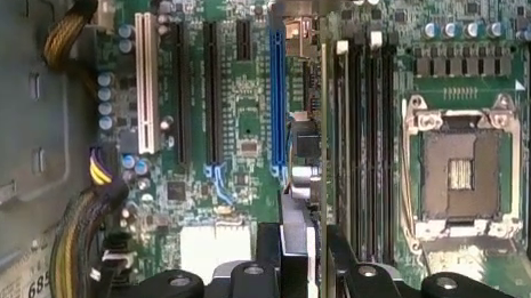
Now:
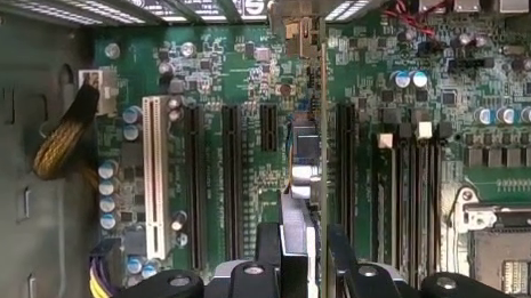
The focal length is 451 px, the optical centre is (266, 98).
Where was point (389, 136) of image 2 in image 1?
[345, 43]
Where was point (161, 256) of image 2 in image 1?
[151, 150]
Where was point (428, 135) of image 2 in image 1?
[379, 42]
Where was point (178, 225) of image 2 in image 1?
[166, 124]
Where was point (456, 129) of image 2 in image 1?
[406, 44]
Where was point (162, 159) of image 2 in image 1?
[152, 67]
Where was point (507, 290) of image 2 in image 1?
[453, 185]
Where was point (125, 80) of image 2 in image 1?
[120, 3]
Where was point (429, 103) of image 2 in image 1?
[383, 21]
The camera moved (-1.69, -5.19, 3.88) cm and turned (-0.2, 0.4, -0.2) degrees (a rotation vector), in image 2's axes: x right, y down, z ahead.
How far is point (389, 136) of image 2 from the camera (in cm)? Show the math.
Match in image 1: (345, 43)
Lens distortion: small
Without the rotation = (345, 43) rotated by (0.2, -0.4, 0.2) degrees = (342, 42)
Disparity in y = 42 − 136 = -94 px
Pixels from centre = 42 − 98 = -56 px
Depth = (focal length × move down − pixels from centre × move ahead) / disparity = (451 × (-5.19) − (-56) × 3.88) / (-94) = (-2340.69 − (-217.28)) / (-94) = -2123.41 / (-94) = 22.6 cm
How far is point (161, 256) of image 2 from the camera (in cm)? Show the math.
Match in image 1: (151, 150)
Lens distortion: small
Without the rotation = (151, 150) rotated by (0.2, -0.4, 0.2) degrees = (148, 148)
Disparity in y = 148 − 256 = -108 px
Pixels from centre = 148 − 98 = 50 px
Depth = (focal length × move down − pixels from centre × move ahead) / disparity = (451 × (-5.19) − 50 × 3.88) / (-108) = (-2340.69 − 194) / (-108) = -2534.69 / (-108) = 23.5 cm
